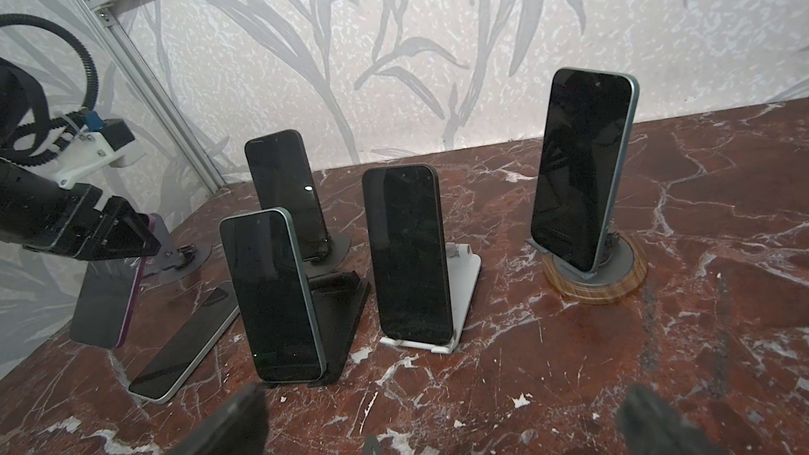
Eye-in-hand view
Q: To line up with the gripper, should the phone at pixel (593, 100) travel right or left across the picture?
A: left
Q: In the frame, is the round wooden stand at pixel (621, 274) left or right of the gripper jaws?
A: right
Q: If the gripper were moved 0.08 metres forward, would its fingertips pass beyond the phone? Answer yes or no.
A: no
